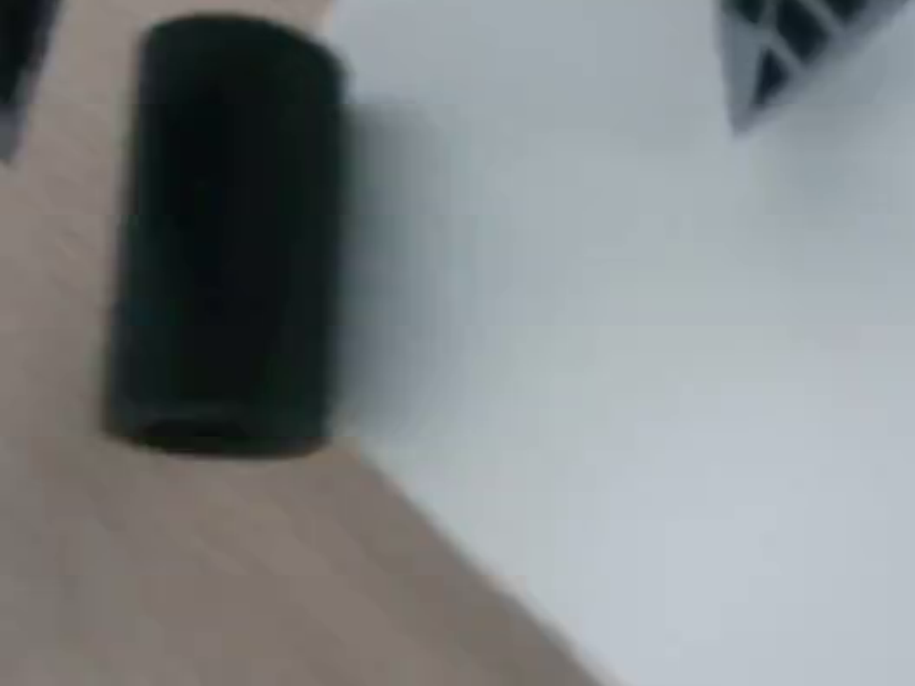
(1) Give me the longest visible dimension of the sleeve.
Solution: 6.2 cm or so.
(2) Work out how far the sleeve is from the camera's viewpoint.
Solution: Somewhere near 10.5 cm.
